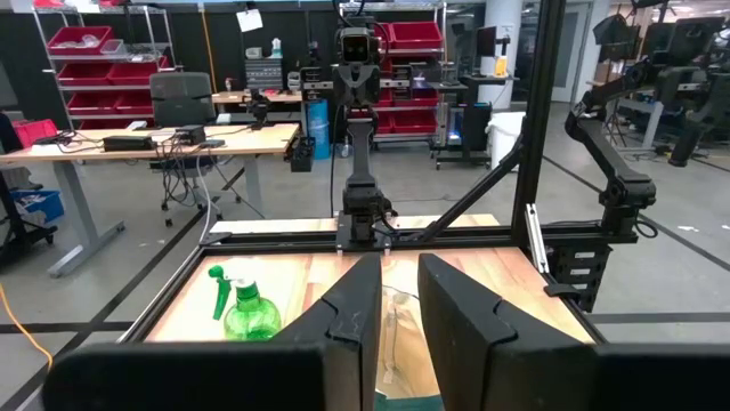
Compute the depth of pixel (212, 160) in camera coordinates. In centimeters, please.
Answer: ~248.4 cm
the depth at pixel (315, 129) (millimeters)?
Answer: ~4242 mm
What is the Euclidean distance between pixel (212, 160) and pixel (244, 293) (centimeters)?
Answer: ~218.0 cm
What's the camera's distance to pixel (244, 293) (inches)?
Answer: ~21.1 in
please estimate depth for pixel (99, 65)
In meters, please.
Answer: ~4.269 m
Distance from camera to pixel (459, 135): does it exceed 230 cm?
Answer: yes
